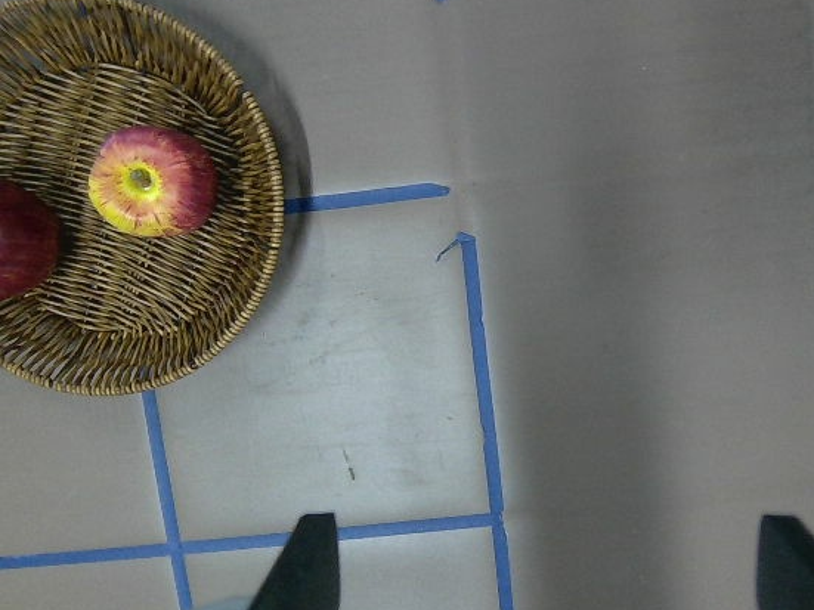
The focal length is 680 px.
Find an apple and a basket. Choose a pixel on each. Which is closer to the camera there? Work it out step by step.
Apple: at (152, 179), depth ≈ 39.8 cm
Basket: at (133, 312), depth ≈ 47.2 cm
Comparison: 39.8 < 47.2
Closer: apple
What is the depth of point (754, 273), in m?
0.47
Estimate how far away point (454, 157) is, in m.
0.46
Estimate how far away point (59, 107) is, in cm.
45.2
